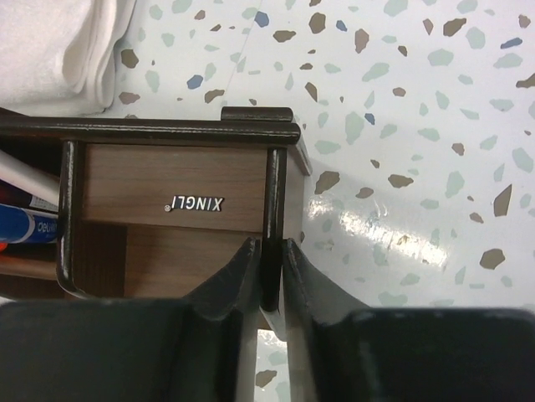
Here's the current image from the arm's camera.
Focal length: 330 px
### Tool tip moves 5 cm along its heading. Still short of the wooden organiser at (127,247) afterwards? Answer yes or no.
No.

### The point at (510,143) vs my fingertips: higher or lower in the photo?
Higher.

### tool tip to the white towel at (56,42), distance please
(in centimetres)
26.8 cm.

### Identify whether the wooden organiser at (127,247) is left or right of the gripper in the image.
Left.

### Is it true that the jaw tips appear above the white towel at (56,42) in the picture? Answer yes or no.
No.

